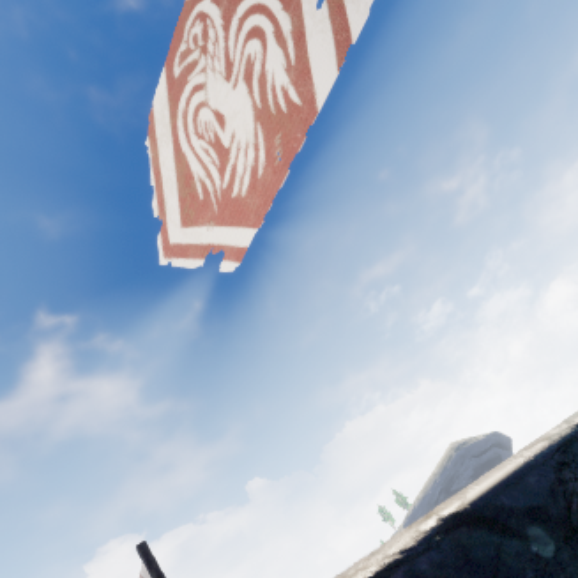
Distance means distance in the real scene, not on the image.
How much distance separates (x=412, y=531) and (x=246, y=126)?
3329mm

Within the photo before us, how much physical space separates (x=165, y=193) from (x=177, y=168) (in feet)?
0.78

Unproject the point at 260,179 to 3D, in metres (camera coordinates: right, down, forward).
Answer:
(-0.14, -0.63, 3.66)

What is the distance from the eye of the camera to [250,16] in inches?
143

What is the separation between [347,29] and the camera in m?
3.09

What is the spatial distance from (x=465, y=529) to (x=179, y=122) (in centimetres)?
397

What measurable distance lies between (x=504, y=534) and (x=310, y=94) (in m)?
2.98

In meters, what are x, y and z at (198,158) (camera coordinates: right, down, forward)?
(-0.55, -0.83, 4.11)

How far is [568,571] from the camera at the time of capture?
2.06 feet

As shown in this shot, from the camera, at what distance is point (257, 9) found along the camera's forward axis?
141 inches

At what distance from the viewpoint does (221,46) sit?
12.6 ft

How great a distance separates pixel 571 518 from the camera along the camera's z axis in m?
0.69

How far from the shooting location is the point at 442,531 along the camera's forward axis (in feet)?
2.12

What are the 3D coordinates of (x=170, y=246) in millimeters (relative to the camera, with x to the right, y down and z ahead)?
(-821, -268, 4457)

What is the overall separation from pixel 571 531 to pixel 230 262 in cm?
338

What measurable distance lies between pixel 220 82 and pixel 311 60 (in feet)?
2.65

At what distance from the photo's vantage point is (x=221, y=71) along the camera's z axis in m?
3.87

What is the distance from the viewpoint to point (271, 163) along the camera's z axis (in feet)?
11.7
